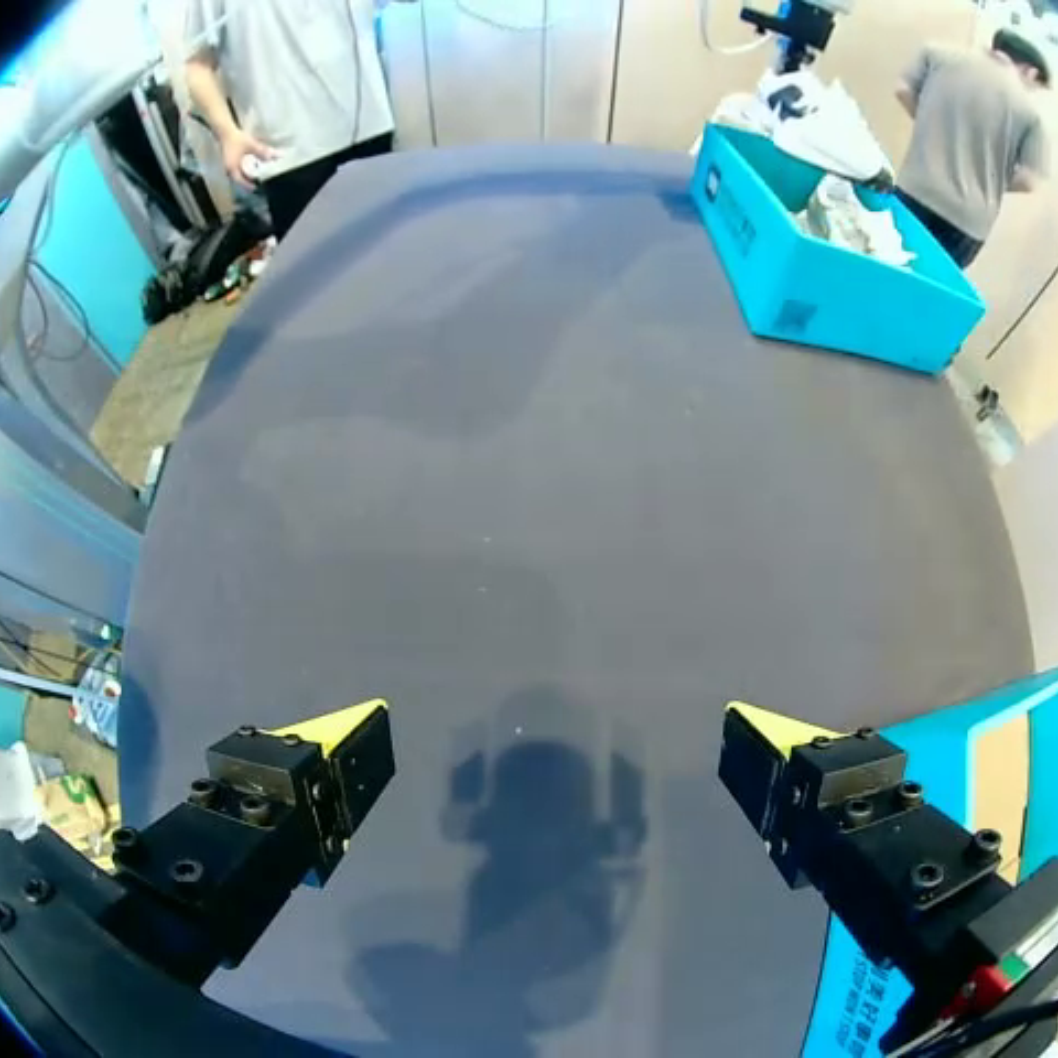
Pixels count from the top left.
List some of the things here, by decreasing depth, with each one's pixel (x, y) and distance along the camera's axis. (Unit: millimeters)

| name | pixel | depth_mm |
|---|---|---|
| white cloth | [834, 212] | 448 |
| turquoise plastic bin | [787, 283] | 366 |

